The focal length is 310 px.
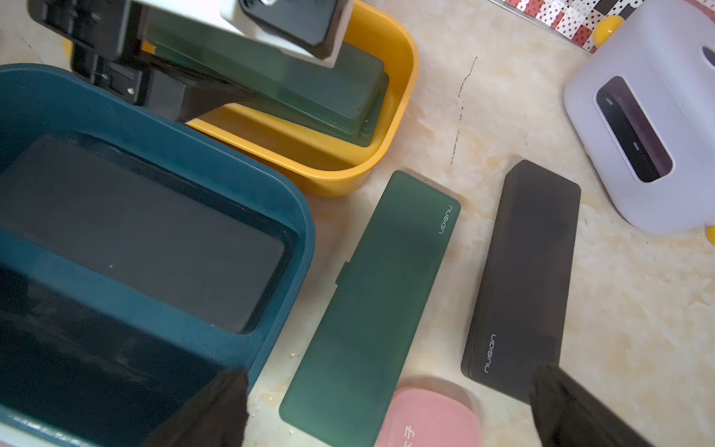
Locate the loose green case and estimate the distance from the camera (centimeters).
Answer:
(372, 310), 23.7 centimeters

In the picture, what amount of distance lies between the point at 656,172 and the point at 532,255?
0.462ft

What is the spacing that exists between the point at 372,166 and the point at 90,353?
0.228 meters

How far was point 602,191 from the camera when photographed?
316 millimetres

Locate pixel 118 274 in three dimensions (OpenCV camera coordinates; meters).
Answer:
(-0.159, 0.032, 0.223)

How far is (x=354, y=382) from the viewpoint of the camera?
0.726ft

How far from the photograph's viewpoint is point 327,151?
293mm

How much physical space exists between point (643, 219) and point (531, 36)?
0.257 meters

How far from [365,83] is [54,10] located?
181 millimetres

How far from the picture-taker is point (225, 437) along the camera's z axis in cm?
9.0

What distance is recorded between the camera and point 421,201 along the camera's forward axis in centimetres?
26.6

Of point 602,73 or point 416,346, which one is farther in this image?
point 602,73

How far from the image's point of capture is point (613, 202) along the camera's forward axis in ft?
0.999

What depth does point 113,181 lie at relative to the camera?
0.793ft

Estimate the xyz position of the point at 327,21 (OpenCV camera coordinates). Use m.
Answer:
(-0.011, -0.072, 0.118)

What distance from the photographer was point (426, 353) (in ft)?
0.828

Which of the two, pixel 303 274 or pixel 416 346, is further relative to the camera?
pixel 416 346

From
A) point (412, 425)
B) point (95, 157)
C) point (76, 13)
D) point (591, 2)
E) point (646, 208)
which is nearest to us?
point (76, 13)
